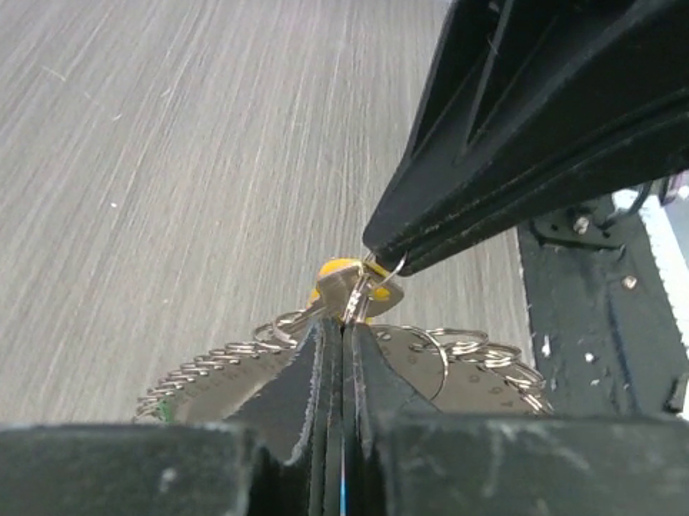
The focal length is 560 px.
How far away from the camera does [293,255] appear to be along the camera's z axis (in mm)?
379

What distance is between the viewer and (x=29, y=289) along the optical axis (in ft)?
1.114

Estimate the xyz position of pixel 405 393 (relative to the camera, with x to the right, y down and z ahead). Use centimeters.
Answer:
(1.0, 2.3, 9.3)

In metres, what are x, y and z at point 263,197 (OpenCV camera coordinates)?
(-0.059, -0.043, 0.409)

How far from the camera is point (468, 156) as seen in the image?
0.135 meters

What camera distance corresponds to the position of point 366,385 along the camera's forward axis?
0.315 ft

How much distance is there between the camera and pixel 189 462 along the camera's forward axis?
33 mm

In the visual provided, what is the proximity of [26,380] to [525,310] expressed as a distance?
304 mm

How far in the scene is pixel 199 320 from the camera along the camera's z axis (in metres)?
0.340

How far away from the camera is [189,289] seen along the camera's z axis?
353 mm

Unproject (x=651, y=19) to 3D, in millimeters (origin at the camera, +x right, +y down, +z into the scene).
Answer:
(51, -40, 92)

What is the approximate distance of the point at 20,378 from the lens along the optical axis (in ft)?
1.000

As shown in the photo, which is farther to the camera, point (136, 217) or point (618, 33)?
point (136, 217)

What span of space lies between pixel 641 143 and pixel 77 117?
0.431 meters

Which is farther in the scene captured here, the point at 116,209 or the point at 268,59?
the point at 268,59

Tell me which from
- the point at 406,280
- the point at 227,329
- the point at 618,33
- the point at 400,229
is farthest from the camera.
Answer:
the point at 406,280

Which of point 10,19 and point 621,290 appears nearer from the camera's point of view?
point 621,290

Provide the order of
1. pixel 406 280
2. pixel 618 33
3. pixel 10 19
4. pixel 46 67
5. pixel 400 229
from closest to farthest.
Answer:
pixel 618 33, pixel 400 229, pixel 406 280, pixel 46 67, pixel 10 19

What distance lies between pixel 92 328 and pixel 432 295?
21.1 cm

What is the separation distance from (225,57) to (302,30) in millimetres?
91

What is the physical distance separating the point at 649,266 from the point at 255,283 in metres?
0.287

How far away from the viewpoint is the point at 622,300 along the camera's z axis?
386 millimetres

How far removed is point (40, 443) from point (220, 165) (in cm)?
40.7
